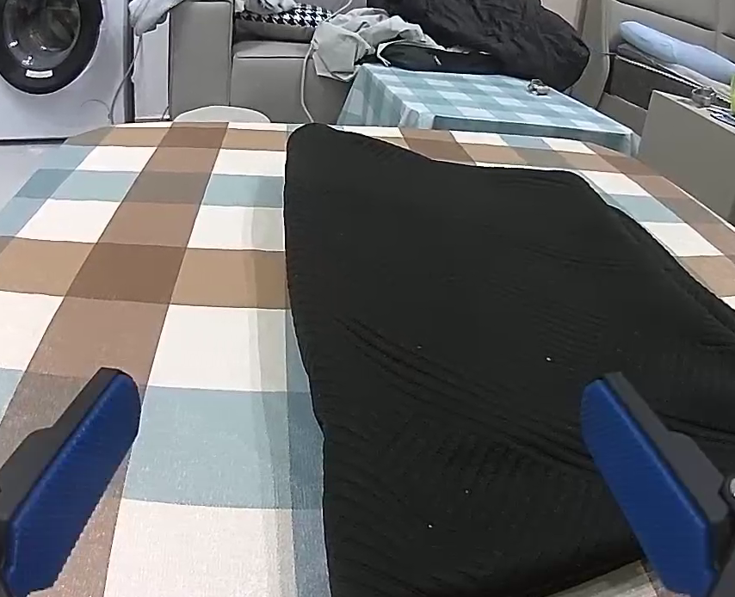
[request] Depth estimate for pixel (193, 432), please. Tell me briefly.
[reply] In this image, the depth of pixel (193, 432) is roughly 22.8cm.
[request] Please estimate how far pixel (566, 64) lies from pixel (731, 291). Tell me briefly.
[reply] The distance from pixel (566, 64) to pixel (731, 291) is 163.1cm.
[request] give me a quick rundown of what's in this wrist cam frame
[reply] A piece of black ribbed fabric is spread on a table with a checked cloth, and two blue-padded gripper fingers show at the lower left and right. Behind it are a grey sofa and a smaller table with a blue and white checked cloth, with clothes piled around them. A white front-loading washing machine is at the upper left.
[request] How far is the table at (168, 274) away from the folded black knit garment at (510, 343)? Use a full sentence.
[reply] The distance of the table at (168, 274) from the folded black knit garment at (510, 343) is about 21.4cm.
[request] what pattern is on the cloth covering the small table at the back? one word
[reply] Checked
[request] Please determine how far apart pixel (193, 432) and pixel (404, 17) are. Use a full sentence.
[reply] A straight line from pixel (193, 432) to pixel (404, 17) would be 178.8cm long.
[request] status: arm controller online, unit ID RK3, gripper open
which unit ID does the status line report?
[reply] The status line reports unit ID RK3.
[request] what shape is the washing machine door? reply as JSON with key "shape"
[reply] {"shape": "round"}
